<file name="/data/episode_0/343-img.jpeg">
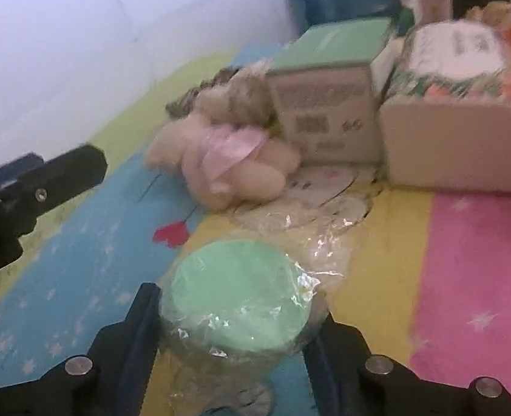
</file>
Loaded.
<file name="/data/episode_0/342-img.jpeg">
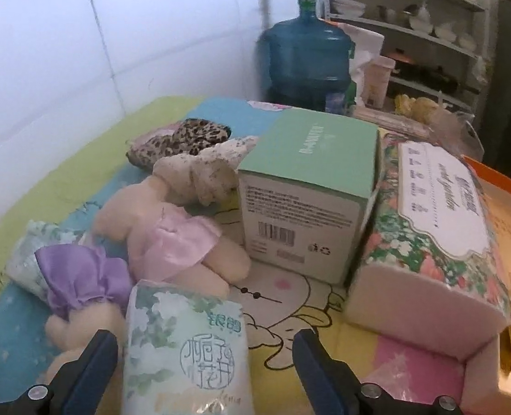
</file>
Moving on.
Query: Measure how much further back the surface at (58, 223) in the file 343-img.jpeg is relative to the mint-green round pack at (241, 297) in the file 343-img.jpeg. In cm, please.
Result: around 18.2 cm
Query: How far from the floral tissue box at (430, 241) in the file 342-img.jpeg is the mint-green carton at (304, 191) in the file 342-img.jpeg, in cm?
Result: around 6.2 cm
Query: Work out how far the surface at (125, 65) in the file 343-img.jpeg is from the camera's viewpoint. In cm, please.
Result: around 46.1 cm
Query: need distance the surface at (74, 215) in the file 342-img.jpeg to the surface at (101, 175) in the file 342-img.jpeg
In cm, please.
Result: around 6.3 cm
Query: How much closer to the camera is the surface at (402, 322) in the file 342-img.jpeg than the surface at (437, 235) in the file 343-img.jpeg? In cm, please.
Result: 4.4 cm
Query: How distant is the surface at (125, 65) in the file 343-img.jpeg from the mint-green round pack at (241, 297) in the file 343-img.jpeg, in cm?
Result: around 45.6 cm
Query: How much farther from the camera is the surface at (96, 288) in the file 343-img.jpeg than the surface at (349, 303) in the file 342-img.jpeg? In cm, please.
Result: 7.6 cm
